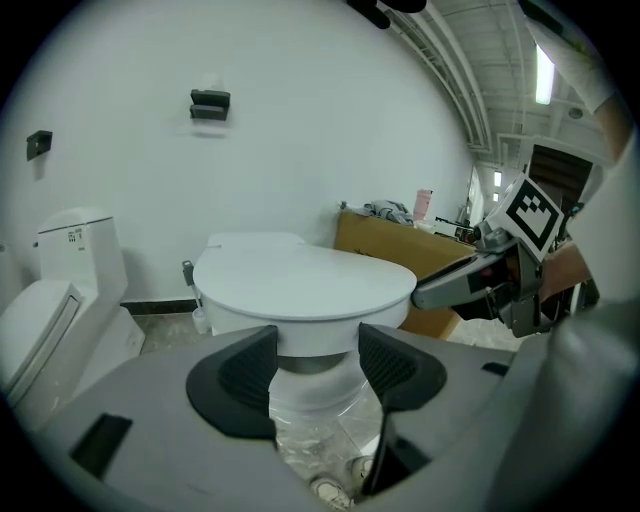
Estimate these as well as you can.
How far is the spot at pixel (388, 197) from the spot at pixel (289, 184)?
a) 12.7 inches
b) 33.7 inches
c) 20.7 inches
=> b)
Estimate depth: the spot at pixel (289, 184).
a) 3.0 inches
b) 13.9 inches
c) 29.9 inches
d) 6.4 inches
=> c)
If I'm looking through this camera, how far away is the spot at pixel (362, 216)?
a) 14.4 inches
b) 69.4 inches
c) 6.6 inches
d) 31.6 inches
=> d)
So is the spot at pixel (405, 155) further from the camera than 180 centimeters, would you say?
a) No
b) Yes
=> a)
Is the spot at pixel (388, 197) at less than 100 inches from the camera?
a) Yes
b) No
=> a)
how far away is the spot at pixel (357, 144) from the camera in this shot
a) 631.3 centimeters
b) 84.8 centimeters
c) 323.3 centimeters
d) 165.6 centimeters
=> b)
